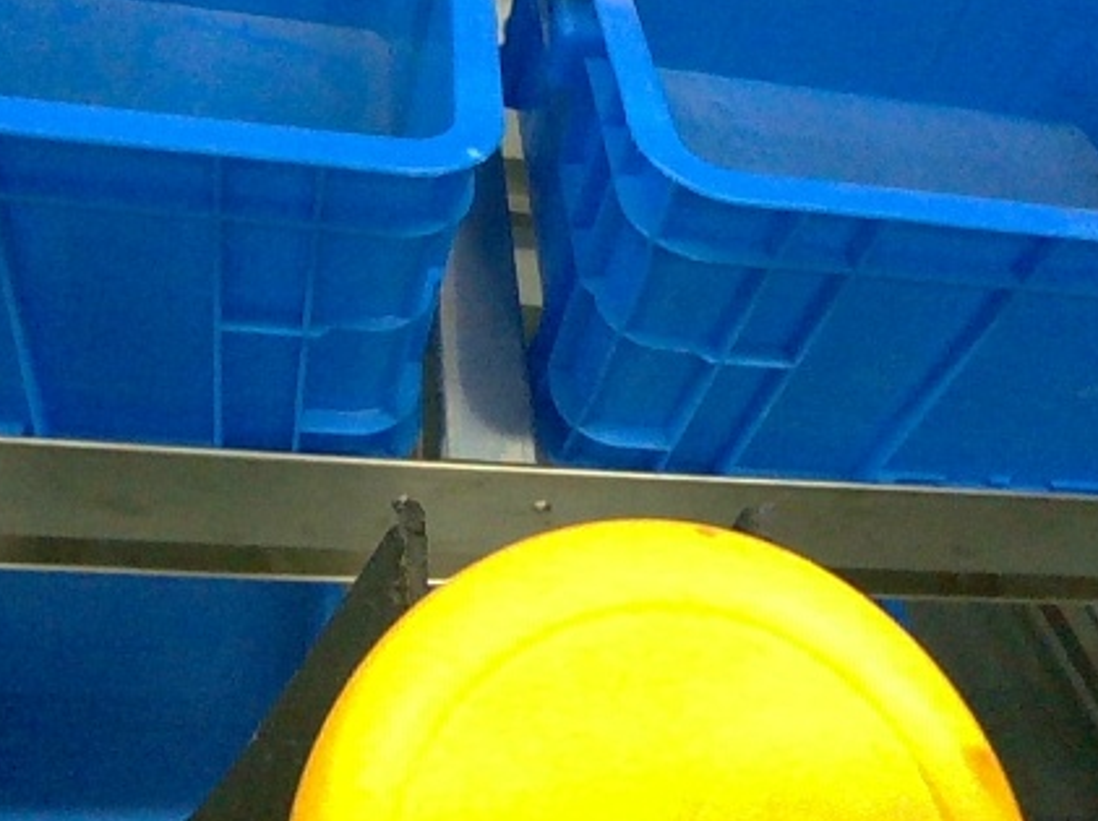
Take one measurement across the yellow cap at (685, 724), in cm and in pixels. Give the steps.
Actual size ≈ 4.2 cm
Edges: (327, 724), (976, 724)
Size in pixels = 976 − 327 = 649 px
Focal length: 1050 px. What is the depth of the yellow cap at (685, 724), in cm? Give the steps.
Distance from the camera = focal length × actual size ÷ size in pixels = 1050 × 4.2 ÷ 649 = 6.8 cm
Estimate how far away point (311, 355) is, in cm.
36.1
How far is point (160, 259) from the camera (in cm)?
31.7
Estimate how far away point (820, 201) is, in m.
0.31
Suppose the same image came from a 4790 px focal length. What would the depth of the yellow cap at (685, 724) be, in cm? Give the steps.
Distance from the camera = focal length × actual size ÷ size in pixels = 4790 × 4.2 ÷ 649 = 31.0 cm
